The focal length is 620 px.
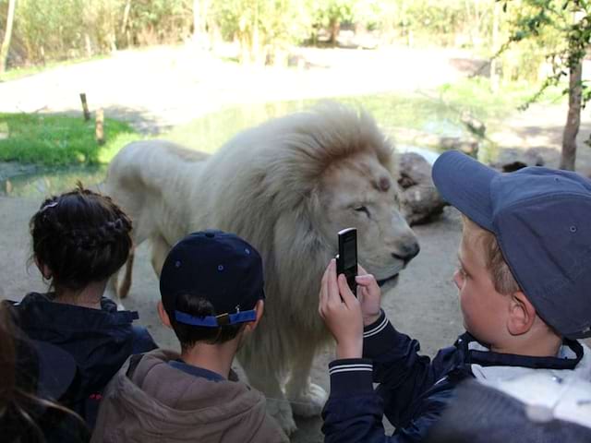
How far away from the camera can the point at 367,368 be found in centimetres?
154

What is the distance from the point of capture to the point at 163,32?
32.1 m

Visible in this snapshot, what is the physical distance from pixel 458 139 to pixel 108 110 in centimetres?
965

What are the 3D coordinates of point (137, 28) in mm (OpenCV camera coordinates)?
(-7940, -9699, 31203)

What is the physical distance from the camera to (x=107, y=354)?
196 centimetres

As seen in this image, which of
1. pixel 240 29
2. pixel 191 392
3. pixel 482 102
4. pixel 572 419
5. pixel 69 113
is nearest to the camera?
pixel 572 419

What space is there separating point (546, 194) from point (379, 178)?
5.70 ft

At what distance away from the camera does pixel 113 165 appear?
4445 millimetres

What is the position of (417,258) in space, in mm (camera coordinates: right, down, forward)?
(1210, 370, 6156)

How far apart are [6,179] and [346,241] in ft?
30.2

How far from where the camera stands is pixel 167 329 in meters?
4.66

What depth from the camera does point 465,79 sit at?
77.6ft

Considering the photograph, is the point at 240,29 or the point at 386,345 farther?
the point at 240,29

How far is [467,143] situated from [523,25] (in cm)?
606

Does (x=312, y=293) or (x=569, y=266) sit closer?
(x=569, y=266)

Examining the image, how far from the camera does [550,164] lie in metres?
10.8

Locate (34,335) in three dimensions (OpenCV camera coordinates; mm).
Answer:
(-807, 353, 1925)

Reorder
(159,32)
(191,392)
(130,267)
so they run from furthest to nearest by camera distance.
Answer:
(159,32)
(130,267)
(191,392)

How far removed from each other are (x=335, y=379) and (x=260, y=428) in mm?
223

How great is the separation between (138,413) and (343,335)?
545 millimetres

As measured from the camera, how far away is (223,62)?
26.5 m

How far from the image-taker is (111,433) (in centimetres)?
154

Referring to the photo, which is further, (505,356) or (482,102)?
(482,102)
